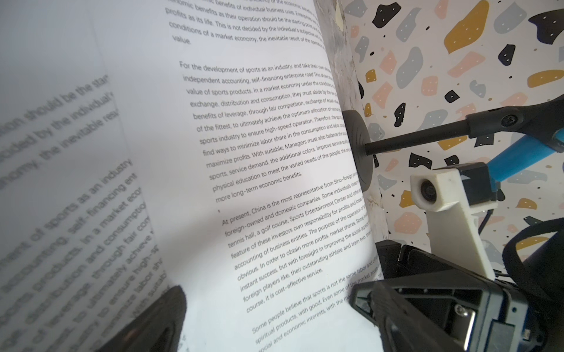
Q1. How far must you still advance to be level with the black round-based stand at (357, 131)? Answer in metres. Answer in a sentence.
A1. Along the tool axis, the black round-based stand sits beyond the tool tip by 0.21 m.

Q2. Before grasping the black round-based stand, what lateral and vertical alignment move is needed? Answer in metres. Answer in a sentence.
A2. You point straight at the black round-based stand after moving 0.11 m right and 0.03 m up.

